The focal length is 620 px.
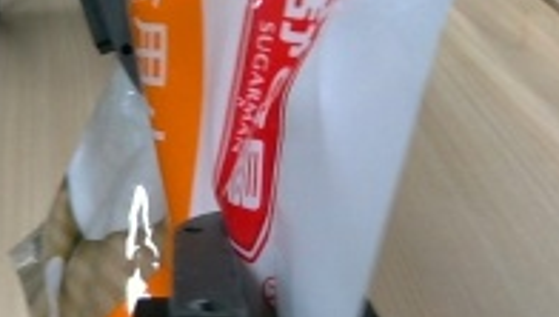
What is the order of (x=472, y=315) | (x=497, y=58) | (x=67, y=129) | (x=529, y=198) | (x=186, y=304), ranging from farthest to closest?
1. (x=67, y=129)
2. (x=497, y=58)
3. (x=529, y=198)
4. (x=472, y=315)
5. (x=186, y=304)

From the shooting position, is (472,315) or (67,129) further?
(67,129)

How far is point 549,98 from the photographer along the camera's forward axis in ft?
0.783

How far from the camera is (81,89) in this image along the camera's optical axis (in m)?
0.304

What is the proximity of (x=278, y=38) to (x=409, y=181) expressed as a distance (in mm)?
143

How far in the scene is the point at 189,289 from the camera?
3.22 inches

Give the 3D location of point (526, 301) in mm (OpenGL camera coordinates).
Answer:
(70, -42, -187)

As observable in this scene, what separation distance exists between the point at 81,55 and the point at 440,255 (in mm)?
216

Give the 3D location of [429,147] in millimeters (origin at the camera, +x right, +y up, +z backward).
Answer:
(52, 3, -234)

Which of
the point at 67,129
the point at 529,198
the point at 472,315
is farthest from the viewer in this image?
the point at 67,129

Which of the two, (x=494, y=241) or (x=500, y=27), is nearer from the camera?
(x=494, y=241)

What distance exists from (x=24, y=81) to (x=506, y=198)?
0.795 ft

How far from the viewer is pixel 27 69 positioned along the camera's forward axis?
0.328m

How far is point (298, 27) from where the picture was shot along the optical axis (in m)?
0.089

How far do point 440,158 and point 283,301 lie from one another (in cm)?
15.6

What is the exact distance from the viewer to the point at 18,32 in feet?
1.176

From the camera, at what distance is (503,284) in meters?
0.192

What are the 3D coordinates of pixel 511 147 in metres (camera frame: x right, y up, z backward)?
(0.078, 0.003, -0.227)

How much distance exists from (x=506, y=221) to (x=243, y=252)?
134 mm

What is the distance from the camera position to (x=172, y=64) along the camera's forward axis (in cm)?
12.7

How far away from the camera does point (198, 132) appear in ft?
0.391

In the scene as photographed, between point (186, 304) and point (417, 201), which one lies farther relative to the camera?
point (417, 201)

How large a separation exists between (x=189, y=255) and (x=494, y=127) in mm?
169
